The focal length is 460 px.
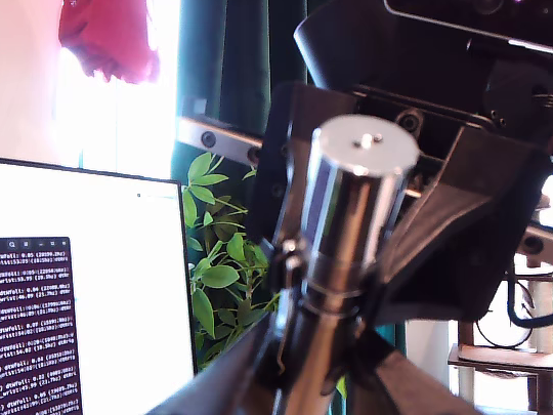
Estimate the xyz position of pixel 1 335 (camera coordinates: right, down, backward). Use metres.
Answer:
(-0.223, 0.104, -0.384)

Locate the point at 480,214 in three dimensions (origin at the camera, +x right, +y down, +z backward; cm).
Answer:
(5.8, 0.2, -13.0)

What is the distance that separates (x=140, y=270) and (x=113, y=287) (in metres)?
0.041

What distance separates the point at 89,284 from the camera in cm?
45.8

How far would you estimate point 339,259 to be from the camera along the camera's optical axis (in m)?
0.086

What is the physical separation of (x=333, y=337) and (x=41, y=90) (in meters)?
0.661

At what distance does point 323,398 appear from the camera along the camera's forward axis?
0.355ft

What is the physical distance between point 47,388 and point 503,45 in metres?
0.429

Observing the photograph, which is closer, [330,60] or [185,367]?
[330,60]

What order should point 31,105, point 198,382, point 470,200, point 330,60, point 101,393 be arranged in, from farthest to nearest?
1. point 31,105
2. point 101,393
3. point 330,60
4. point 470,200
5. point 198,382

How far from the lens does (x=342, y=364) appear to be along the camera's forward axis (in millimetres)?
105

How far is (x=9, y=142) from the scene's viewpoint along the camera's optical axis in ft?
1.944

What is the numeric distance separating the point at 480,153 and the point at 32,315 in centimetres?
39.8

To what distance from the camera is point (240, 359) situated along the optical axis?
3.97 inches

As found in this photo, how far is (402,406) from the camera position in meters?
0.079

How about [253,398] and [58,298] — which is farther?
[58,298]

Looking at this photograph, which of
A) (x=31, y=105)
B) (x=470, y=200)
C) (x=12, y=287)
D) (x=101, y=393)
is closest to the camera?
(x=470, y=200)

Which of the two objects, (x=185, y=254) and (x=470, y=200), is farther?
(x=185, y=254)

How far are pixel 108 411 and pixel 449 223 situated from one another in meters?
0.441

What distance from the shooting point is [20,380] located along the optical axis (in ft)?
1.282

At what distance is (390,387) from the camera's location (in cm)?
8.6

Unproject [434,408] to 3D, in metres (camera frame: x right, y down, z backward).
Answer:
(0.027, 0.035, -0.077)
